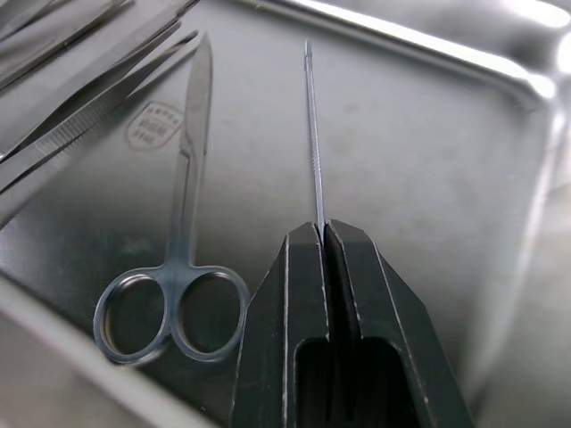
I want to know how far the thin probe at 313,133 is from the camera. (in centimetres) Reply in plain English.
The picture puts the thin probe at 313,133 at a depth of 12.4cm.
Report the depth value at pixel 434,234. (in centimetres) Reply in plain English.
The distance from the camera to pixel 434,234 is 10.5cm.
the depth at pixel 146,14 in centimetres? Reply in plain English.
Along the camera's viewing axis, pixel 146,14 is 16.4cm out.
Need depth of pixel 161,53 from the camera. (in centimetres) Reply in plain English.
By my estimate, pixel 161,53 is 15.0cm from the camera.
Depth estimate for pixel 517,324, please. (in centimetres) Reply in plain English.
In camera coordinates, pixel 517,324 has a depth of 9.1cm.
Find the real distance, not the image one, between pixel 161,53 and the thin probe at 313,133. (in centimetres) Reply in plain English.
The real-world distance between pixel 161,53 and the thin probe at 313,133 is approximately 8.0cm.
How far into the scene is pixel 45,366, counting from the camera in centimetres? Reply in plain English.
Pixel 45,366 lies at roughly 9.1cm from the camera.
